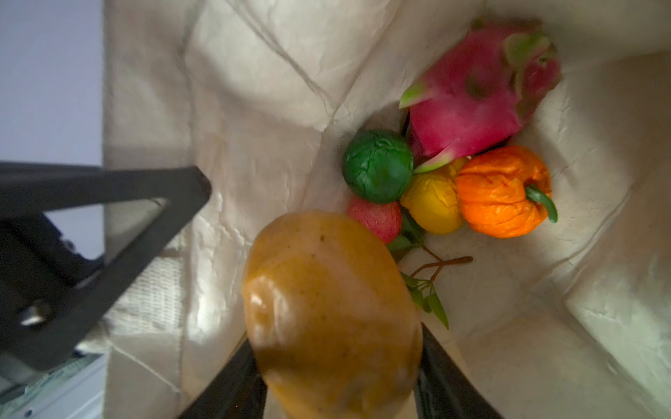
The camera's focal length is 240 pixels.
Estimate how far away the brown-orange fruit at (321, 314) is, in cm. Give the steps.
Real span ≈ 5.8 cm
Edges: (244, 314), (418, 314)
Span in the image = 418 − 244 = 174 px
Distance from the camera = focal length × real span / span in the image = 240 × 5.8 / 174 = 8.0 cm
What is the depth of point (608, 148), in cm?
16.9
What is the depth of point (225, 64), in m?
0.100
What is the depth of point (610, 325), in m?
0.149
